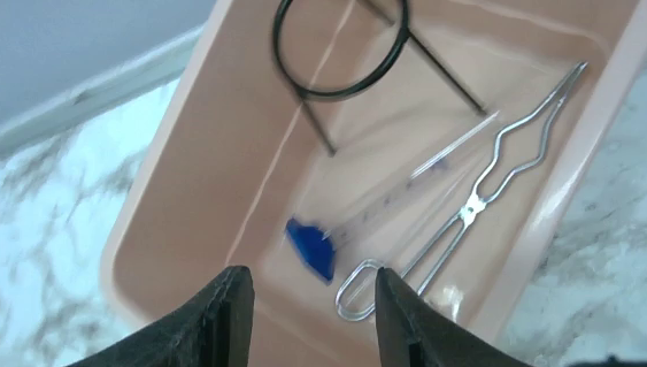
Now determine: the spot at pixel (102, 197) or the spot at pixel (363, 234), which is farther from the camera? The spot at pixel (102, 197).
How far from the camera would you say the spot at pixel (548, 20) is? 30.9 centimeters.
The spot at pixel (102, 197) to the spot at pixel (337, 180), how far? 25.8 centimeters.
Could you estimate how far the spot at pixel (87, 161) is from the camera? 52.1 centimeters.
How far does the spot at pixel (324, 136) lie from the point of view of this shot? 38.5 centimeters.
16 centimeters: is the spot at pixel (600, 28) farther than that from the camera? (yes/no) Yes.
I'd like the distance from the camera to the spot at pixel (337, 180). 39.6 centimeters.
